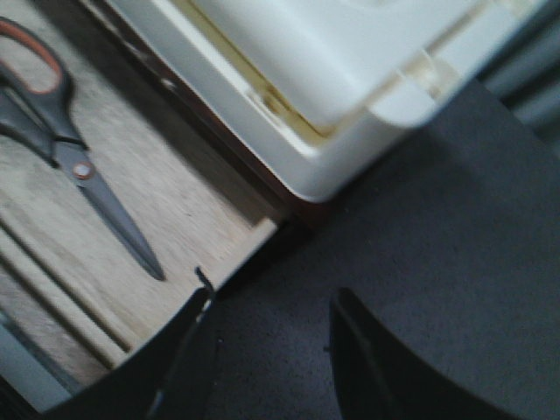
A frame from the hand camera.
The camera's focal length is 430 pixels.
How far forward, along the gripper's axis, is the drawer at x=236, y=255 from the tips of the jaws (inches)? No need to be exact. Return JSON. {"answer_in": 4}
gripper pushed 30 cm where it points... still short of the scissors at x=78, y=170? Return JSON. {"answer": false}
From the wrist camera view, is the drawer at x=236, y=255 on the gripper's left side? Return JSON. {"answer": true}
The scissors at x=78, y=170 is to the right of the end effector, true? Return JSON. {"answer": false}
